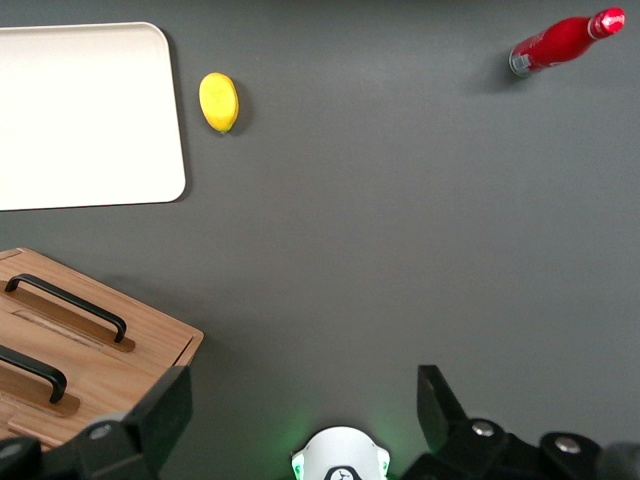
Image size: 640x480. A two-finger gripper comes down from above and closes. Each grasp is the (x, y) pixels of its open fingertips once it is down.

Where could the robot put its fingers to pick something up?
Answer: [[197, 105], [245, 103]]

